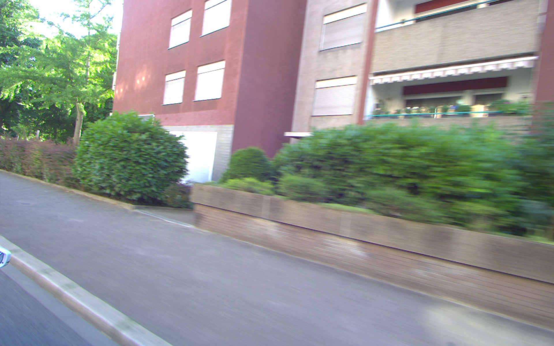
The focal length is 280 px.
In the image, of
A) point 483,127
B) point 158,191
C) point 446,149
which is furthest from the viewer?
point 158,191

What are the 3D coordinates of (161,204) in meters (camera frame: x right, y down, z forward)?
(-3.78, 0.73, 9.22)

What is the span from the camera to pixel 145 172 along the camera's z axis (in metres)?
7.58

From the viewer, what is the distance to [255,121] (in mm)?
11506

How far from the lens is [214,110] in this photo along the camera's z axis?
38.1 ft

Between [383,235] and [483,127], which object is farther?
[483,127]

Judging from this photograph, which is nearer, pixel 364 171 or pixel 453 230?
pixel 453 230

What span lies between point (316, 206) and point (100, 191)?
22.4 feet

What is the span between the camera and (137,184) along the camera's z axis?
24.5ft

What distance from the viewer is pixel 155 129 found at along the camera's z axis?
27.0ft

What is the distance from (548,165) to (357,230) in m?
2.74

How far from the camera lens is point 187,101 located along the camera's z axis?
13070 mm

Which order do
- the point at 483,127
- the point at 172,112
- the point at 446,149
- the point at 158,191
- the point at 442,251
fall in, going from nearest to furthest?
the point at 442,251, the point at 446,149, the point at 483,127, the point at 158,191, the point at 172,112

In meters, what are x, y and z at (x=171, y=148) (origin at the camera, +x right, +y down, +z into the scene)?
(-3.14, -0.92, 8.41)

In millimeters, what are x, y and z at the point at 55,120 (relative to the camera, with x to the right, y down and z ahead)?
(-33468, -8663, 42858)

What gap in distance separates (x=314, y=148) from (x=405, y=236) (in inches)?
84.7

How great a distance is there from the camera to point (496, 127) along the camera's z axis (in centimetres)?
679

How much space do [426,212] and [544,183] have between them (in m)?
2.08

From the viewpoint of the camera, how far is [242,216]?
220 inches

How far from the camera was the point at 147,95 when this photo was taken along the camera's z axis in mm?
15886

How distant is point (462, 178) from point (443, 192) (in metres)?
0.32

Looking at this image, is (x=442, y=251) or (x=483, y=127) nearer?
(x=442, y=251)

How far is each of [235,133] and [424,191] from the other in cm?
759
